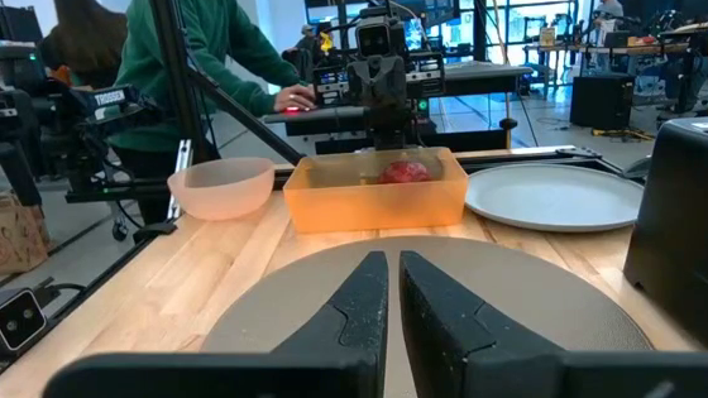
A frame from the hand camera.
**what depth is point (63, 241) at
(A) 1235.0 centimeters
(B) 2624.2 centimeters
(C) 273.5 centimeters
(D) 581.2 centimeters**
C

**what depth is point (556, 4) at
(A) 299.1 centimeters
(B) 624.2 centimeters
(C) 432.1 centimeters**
C

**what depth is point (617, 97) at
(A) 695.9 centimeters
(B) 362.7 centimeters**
B

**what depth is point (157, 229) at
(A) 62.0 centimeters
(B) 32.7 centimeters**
A

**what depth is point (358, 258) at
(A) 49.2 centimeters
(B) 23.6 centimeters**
A

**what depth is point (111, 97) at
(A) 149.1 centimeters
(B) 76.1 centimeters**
B

